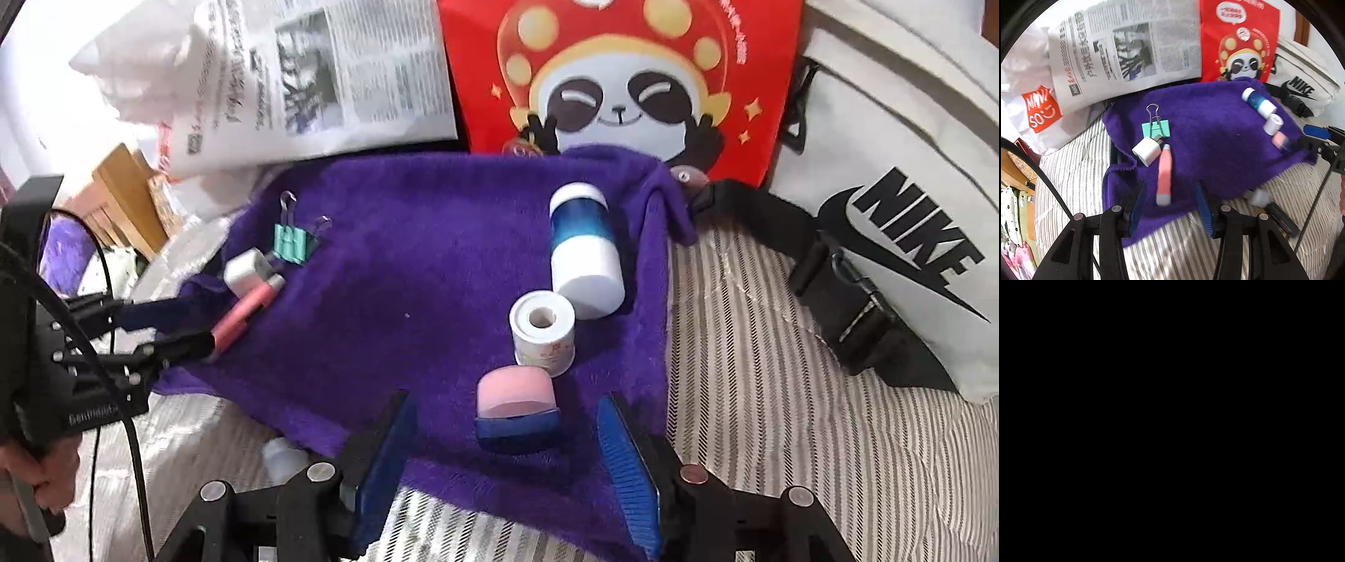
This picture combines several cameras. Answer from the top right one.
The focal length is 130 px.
the newspaper at x=1121, y=47 or the spot at x=1066, y=162 nearer camera = the newspaper at x=1121, y=47
range to the teal binder clip at x=1157, y=128 = 8.0 in
proximity winner the purple towel at x=1205, y=137 vs the pink tube at x=1164, y=174 = the pink tube
range to the spot at x=1080, y=165 = 7.8 in
the white charger plug at x=1146, y=152 camera depth = 6.6 in
